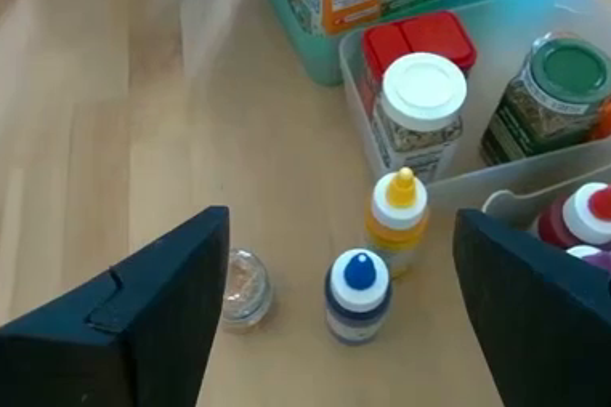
<question>how far left or right do the fingers have to go to be in line with the yellow-capped bottle at pixel column 400, row 215</question>
<answer>4.3 cm right</answer>
<question>Which side of the fingers is the blue-capped bottle at pixel column 356, row 289 on, and how far over?</question>
<answer>2.0 cm right</answer>
<question>Estimate how far from the lens the yellow-capped bottle at pixel column 400, row 215 is.</question>
<answer>25.8 cm</answer>
<question>Robot self-check: advance 30 cm in gripper direction; still short of the blue-capped bottle at pixel column 356, row 289? Return a boolean.</question>
<answer>false</answer>
